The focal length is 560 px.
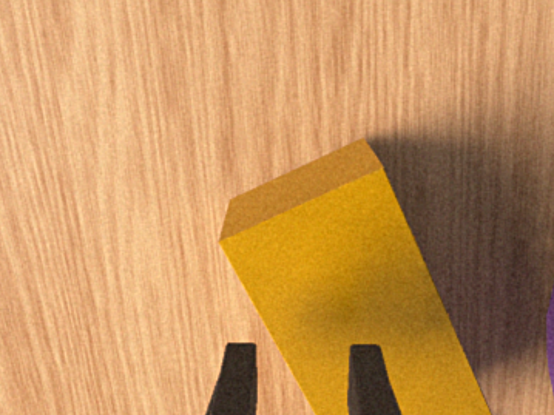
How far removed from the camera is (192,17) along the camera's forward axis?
134mm

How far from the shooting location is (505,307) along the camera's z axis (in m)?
0.160

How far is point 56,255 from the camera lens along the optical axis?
0.510 feet

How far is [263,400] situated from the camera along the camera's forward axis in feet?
0.562

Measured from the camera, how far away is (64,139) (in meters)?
0.145

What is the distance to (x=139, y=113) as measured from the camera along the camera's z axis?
0.466 ft

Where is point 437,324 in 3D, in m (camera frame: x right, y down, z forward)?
(0.037, 0.027, 0.128)

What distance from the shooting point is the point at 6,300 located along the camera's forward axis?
160mm

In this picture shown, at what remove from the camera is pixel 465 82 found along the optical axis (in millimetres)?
139

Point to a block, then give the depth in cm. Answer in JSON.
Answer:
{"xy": [355, 287], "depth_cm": 12.5}

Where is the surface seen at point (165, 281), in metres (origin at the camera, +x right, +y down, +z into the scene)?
(-0.031, 0.021, 0.158)
